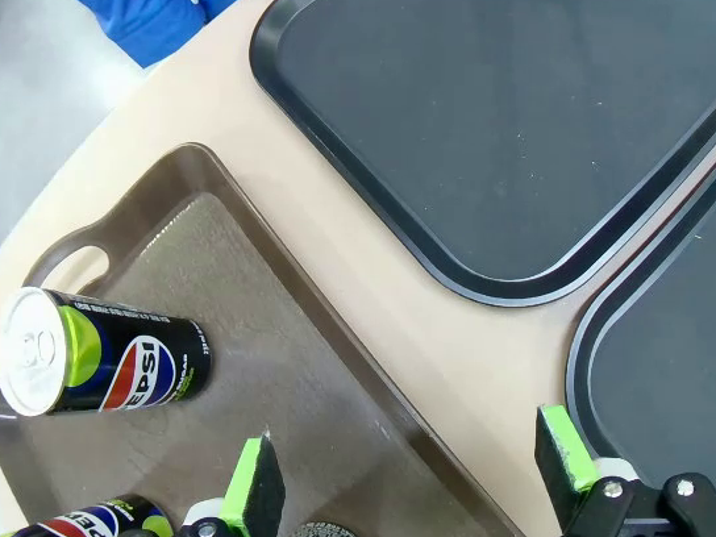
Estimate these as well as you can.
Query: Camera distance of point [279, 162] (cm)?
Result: 28.0
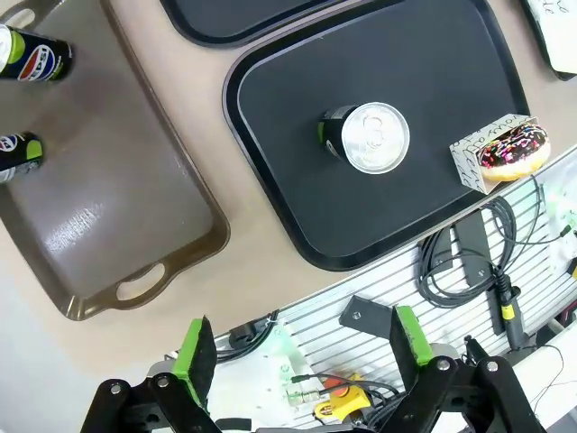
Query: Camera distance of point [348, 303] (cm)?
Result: 58.0
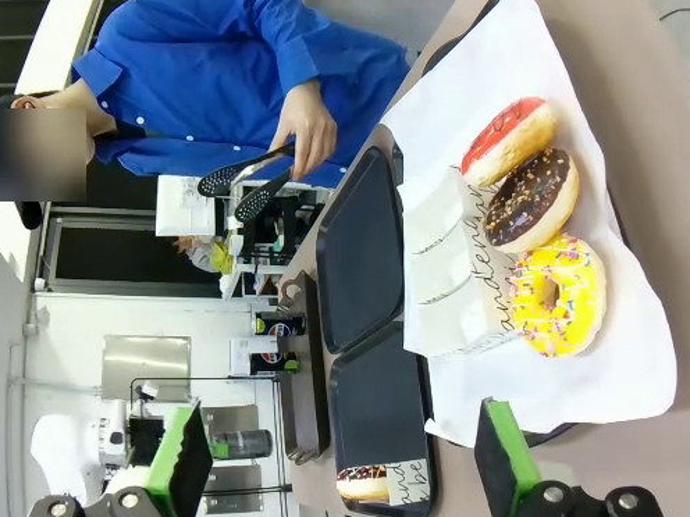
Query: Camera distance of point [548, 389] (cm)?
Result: 37.4
